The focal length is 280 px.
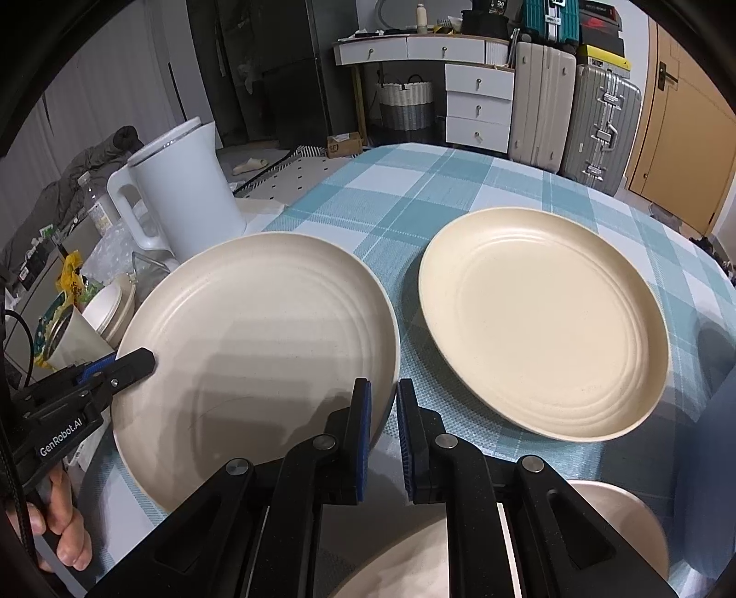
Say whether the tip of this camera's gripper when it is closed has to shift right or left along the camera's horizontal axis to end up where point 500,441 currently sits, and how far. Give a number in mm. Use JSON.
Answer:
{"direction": "right", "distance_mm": 69}

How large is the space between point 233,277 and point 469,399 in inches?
7.66

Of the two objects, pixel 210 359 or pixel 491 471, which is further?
pixel 210 359

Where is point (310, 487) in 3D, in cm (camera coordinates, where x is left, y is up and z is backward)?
(1.7, -4.0, -5.6)

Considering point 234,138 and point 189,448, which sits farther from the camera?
point 234,138

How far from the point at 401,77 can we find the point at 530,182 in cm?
180.3

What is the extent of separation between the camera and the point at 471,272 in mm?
211

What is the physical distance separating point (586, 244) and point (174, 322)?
0.362m

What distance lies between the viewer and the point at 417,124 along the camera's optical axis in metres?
1.500

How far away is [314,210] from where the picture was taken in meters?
0.299

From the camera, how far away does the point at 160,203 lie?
271 millimetres

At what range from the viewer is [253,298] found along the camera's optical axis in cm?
19.4

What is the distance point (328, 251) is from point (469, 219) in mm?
122

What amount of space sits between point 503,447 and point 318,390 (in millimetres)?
113

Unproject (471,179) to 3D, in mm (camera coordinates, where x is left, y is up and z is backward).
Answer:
(-115, 173, -314)

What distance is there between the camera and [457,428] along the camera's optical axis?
151 millimetres

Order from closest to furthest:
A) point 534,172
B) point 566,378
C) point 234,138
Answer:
point 566,378 < point 534,172 < point 234,138

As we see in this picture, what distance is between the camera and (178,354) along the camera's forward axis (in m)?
0.165

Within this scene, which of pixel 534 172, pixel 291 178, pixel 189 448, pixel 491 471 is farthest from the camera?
pixel 291 178

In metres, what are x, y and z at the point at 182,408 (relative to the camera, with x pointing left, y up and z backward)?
(0.131, -0.061, -0.144)

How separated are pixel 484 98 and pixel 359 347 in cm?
170.6

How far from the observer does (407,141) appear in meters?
1.598

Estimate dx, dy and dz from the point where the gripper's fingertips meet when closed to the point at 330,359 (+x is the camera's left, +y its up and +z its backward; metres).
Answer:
(0.031, 0.010, -0.034)

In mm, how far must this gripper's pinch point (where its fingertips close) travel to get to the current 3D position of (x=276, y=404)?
68

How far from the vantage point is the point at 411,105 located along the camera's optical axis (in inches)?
54.49

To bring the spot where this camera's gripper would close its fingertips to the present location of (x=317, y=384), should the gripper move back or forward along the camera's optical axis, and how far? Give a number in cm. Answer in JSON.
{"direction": "forward", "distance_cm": 2.6}

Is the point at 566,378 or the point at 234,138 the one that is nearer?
the point at 566,378
